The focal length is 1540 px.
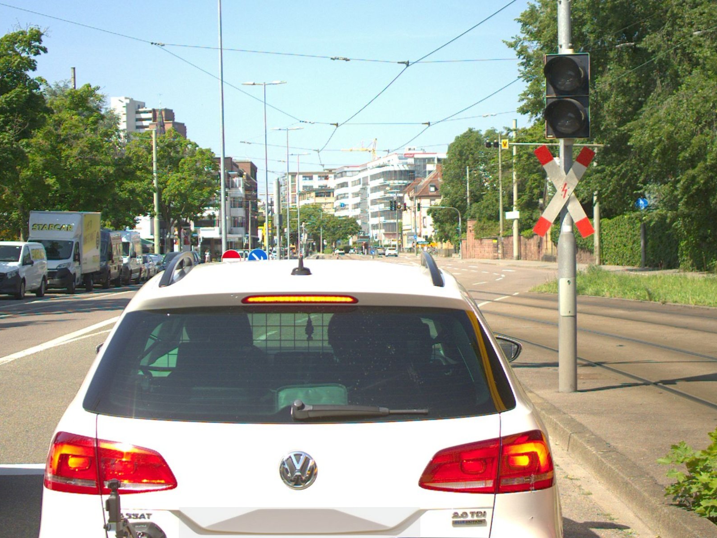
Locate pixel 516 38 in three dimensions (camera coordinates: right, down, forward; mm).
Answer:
(6505, -9416, 63131)

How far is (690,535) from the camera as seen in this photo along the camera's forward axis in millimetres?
7438

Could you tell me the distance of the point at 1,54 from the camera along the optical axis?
5604cm

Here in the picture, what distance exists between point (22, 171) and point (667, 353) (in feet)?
132

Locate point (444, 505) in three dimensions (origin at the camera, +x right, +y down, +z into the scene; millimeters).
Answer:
(250, 684, 4473)

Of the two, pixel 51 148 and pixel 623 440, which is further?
pixel 51 148

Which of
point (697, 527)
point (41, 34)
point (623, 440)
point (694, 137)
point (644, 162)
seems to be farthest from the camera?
point (644, 162)

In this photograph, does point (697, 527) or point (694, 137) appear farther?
point (694, 137)

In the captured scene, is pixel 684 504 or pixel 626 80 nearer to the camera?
pixel 684 504

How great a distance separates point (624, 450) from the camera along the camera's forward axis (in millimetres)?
10116

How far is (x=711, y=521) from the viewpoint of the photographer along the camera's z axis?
7.60 metres

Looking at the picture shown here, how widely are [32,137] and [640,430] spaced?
156ft

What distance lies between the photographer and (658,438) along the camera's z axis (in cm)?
1066

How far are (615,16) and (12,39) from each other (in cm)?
2209

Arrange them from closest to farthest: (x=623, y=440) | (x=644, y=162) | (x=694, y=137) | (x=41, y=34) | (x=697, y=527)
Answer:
(x=697, y=527) < (x=623, y=440) < (x=694, y=137) < (x=41, y=34) < (x=644, y=162)

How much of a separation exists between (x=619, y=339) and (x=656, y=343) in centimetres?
114

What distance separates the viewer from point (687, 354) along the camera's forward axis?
1860cm

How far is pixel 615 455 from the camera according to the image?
9924 millimetres

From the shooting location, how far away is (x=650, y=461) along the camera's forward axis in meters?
9.55

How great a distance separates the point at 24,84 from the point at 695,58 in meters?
24.5

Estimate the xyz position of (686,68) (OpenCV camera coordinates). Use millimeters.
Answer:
(11701, -7089, 54908)

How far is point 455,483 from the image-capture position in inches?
175

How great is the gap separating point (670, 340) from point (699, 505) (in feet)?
44.9
